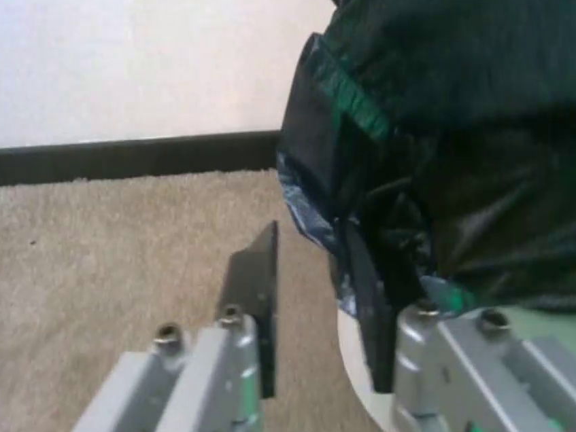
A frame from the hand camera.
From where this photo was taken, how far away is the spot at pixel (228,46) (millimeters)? The camera is 469 mm from the spot at pixel (228,46).
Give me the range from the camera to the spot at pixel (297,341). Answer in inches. Around 15.6 in.
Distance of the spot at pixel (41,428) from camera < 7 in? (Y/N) N
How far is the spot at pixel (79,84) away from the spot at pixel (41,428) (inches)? Around 13.6 in.
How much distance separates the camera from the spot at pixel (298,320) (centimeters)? 41.4 cm, roughly.
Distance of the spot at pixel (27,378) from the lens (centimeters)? Looks like 36.1 cm.
